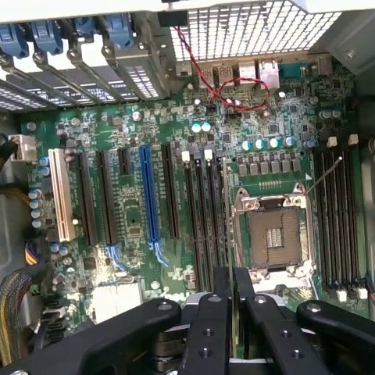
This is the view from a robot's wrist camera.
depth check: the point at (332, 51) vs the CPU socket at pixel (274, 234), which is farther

CPU socket at pixel (274, 234)

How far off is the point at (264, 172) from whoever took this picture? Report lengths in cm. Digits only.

29.1

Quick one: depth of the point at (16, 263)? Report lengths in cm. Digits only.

28.8

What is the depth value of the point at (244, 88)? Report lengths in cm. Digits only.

28.2

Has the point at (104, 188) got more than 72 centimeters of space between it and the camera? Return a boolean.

false

